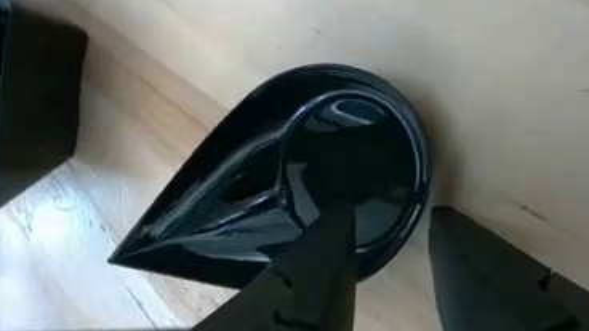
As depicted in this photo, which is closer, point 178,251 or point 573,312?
point 573,312

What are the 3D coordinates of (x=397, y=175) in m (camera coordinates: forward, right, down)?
(0.108, 0.022, 0.002)

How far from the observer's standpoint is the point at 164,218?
13.5 centimetres

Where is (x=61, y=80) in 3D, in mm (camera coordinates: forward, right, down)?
(202, -86, -32)

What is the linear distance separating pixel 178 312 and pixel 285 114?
0.291 feet

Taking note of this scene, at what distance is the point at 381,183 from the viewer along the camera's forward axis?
110 millimetres

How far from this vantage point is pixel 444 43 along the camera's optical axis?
0.102 meters

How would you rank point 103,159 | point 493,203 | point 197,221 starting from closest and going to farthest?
point 493,203
point 197,221
point 103,159

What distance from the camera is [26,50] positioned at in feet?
0.611

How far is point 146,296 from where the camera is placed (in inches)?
7.43

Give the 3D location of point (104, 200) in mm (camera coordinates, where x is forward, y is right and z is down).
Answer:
(203, -70, 13)

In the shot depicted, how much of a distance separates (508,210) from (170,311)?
0.402 ft

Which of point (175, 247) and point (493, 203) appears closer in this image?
point (493, 203)

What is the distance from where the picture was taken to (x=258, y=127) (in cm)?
12.4

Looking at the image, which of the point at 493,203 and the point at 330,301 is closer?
the point at 330,301

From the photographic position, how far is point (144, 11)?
6.91 inches

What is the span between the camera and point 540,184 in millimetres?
91

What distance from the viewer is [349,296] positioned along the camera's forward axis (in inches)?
3.56

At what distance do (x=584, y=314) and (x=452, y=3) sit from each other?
65 millimetres

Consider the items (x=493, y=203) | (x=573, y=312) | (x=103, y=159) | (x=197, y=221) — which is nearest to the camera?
(x=573, y=312)

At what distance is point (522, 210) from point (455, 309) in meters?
0.024

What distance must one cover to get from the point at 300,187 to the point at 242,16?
0.054 m

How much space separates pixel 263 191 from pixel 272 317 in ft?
0.201
